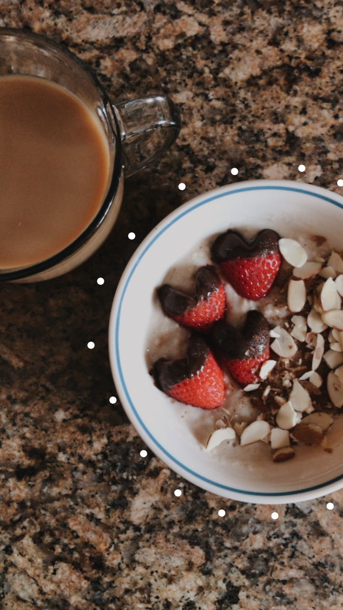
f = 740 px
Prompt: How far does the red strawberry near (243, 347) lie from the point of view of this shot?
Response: 32.4 centimetres

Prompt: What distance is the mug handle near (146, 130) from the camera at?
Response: 31.1 centimetres

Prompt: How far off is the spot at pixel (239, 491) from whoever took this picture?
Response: 31.1 centimetres

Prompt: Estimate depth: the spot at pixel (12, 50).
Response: 31.7 centimetres

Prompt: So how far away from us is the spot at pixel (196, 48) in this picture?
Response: 34.8 centimetres

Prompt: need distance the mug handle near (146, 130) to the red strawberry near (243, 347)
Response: 10.3 centimetres

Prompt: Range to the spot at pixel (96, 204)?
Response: 30.4 centimetres

